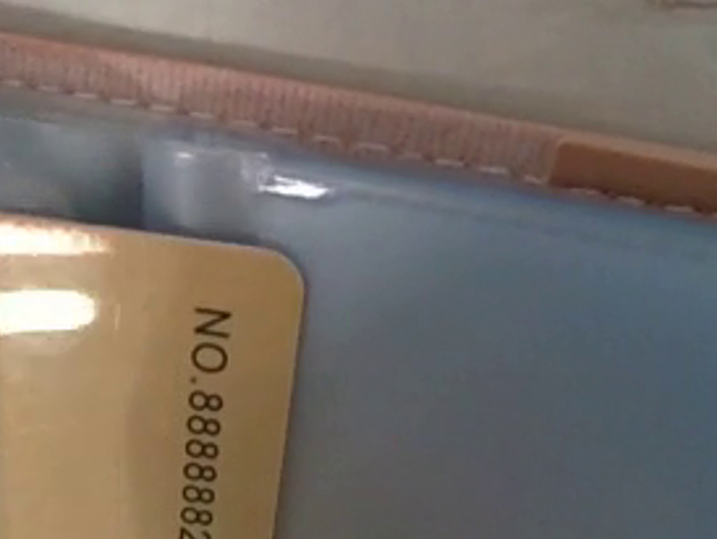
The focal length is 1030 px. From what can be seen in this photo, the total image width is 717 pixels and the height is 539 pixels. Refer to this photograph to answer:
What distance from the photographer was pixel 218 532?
0.081 m

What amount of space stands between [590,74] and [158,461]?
43 mm

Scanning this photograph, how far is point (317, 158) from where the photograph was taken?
0.238 ft

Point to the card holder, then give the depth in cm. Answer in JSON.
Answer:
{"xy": [686, 487], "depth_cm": 7.4}

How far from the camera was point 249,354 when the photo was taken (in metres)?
0.075

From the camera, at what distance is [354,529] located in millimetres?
81

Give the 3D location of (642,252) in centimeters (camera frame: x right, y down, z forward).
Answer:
(1.8, -0.1, 6.8)

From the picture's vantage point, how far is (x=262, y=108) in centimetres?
7.6

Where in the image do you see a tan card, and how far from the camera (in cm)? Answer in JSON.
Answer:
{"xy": [137, 461], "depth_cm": 7.9}

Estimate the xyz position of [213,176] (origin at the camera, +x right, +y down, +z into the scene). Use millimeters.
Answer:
(-10, -6, 71)

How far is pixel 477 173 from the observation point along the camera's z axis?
7.3cm

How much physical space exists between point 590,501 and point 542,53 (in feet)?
0.105

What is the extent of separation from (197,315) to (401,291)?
0.015 m

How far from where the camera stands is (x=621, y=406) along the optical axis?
0.072m

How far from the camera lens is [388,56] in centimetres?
7.3
